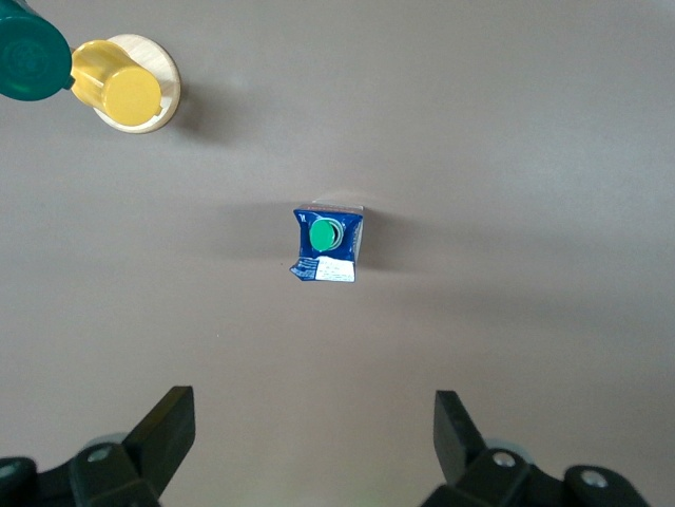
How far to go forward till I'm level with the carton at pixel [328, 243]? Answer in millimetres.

241 mm

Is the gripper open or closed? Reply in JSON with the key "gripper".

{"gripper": "open"}

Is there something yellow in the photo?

Yes, there is

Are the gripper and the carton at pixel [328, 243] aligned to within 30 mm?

no

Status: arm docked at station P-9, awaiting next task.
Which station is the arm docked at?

The arm is docked at station P-9.

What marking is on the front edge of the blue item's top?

A white patch

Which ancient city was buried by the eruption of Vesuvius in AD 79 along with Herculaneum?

Pompeii

